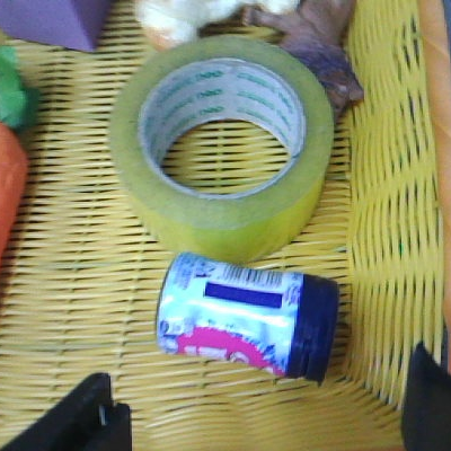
Reading this photo right to left, which comes first, the tape or the purple cube at <68, 23>?
=> the tape
If the picture stays fixed, which way must the frame move to put the purple cube at <68, 23> in the centre, left or right?
=> left
